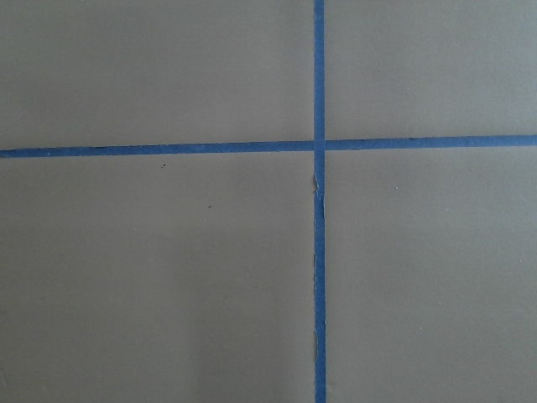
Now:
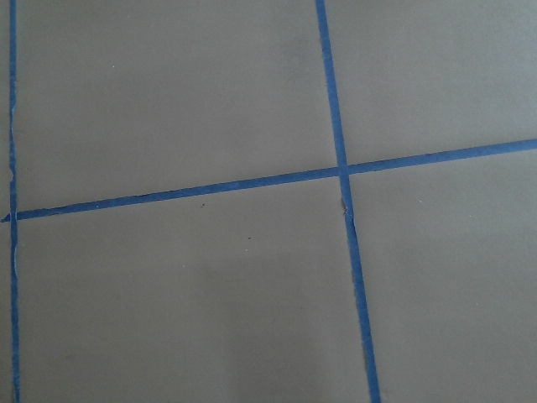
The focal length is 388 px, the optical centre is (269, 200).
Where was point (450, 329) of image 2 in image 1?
[409, 326]
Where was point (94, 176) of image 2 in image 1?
[48, 120]
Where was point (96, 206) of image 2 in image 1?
[48, 153]
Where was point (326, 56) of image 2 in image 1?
[317, 17]
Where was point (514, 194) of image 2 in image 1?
[497, 192]
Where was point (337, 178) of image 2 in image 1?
[312, 153]
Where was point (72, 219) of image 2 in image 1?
[20, 164]
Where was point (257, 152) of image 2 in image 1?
[229, 114]
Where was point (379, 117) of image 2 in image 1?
[365, 92]
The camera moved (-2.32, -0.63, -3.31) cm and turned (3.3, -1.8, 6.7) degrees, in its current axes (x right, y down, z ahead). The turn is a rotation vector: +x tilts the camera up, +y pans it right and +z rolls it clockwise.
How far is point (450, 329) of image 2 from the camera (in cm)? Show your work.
Same point in image 1: (409, 326)
Lens distortion: small
With the camera's turn undone = (409, 326) rotated by (-3.3, 1.8, -6.7) degrees = (441, 334)
Shift in x = 441 − 450 = -9 px, too small to triangulate
Depth by eye ≈ 38.0 cm
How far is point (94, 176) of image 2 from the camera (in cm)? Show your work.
Same point in image 1: (48, 120)
Lens distortion: small
With the camera's turn undone = (48, 120) rotated by (-3.3, 1.8, -6.7) degrees = (59, 169)
Shift in x = 59 − 94 = -35 px
Pixels from centre = 59 − 269 = -210 px
Depth = (focal length × move right − pixels from centre × move ahead) ÷ shift = (388 × (-2.32) − (-210) × (-3.31)) ÷ (-35) = (-900.16 − 695.1) ÷ (-35) = -1595.26 ÷ (-35) = 45.6 cm
